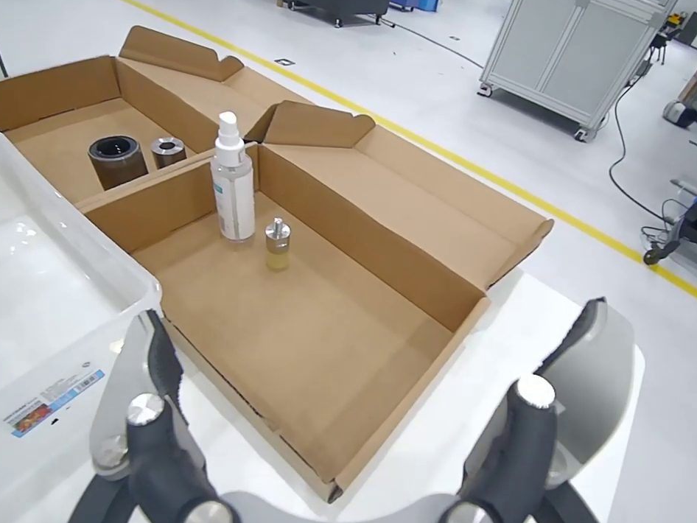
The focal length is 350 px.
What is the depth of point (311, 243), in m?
0.432
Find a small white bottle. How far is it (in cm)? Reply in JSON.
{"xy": [231, 168], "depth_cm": 34.0}
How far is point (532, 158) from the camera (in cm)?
220.5
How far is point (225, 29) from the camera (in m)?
2.779
